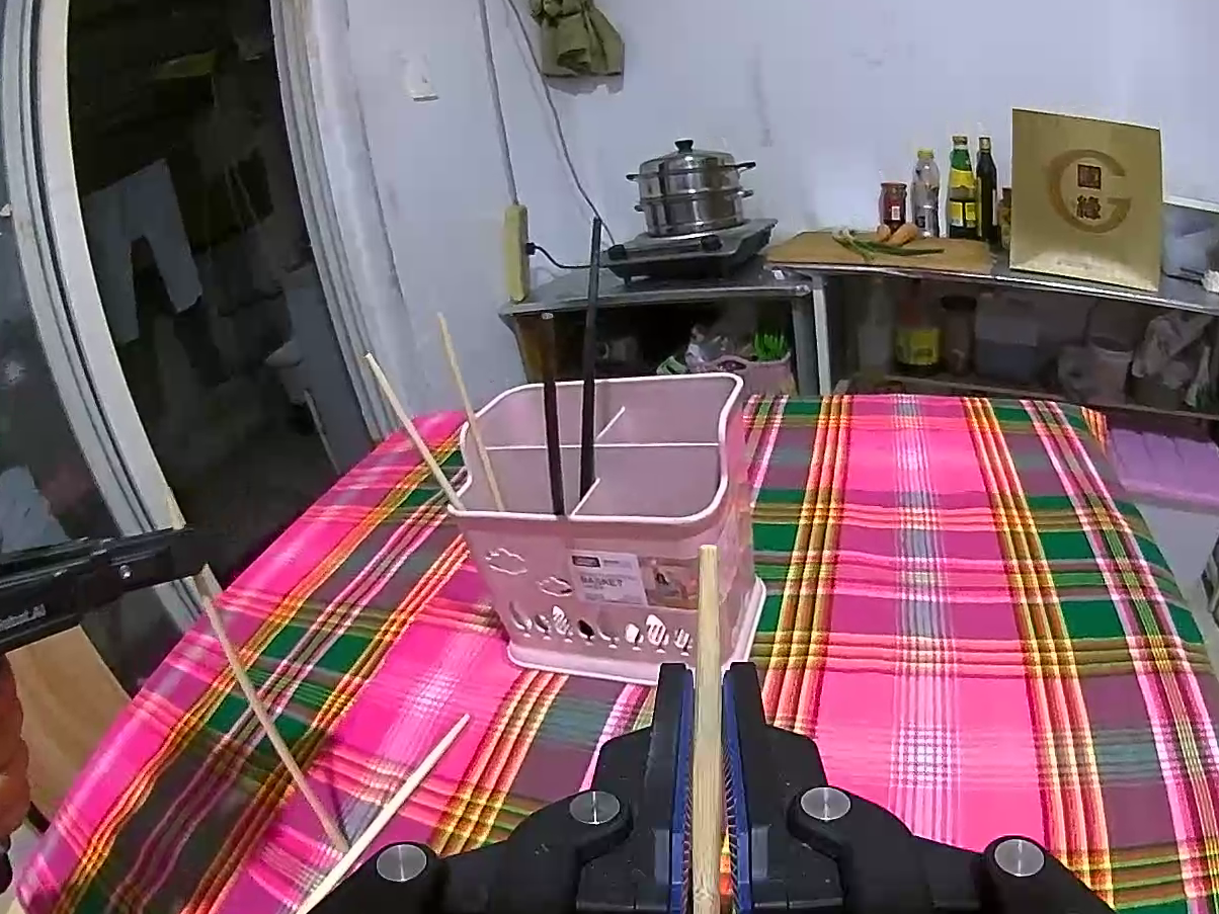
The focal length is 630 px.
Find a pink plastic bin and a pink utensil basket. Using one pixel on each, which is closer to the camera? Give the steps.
Pink plastic bin: at (1173, 472), depth: about 106.8 cm
Pink utensil basket: at (594, 590), depth: about 31.1 cm
Comparison: 31.1 < 106.8
Closer to the camera: pink utensil basket
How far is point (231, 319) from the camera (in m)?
2.155
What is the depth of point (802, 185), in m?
1.407
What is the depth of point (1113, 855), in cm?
19.9
